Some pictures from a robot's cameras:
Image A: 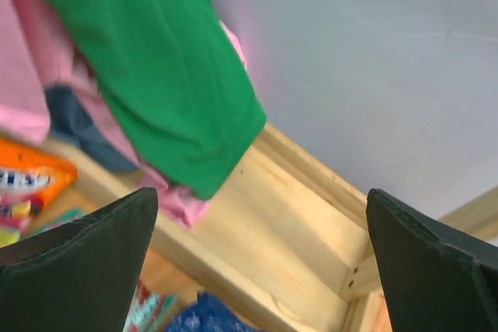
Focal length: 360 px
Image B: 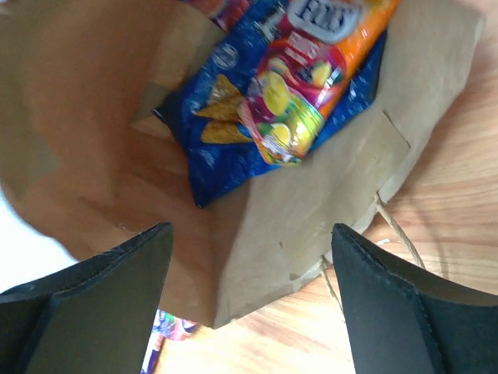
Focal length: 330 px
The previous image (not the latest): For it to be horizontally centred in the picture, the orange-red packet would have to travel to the right.
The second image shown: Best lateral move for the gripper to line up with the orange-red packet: right.
